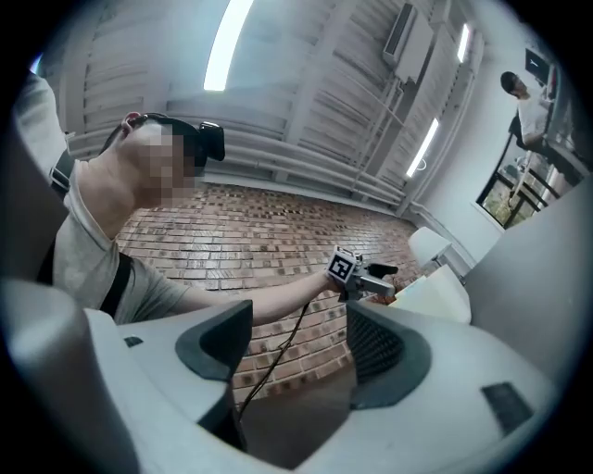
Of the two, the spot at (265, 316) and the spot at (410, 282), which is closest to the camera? spot at (265, 316)
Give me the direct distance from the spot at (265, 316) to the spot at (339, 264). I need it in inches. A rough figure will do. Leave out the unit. 8
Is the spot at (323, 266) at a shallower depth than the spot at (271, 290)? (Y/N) N.
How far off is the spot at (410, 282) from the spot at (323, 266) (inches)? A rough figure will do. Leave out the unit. 38
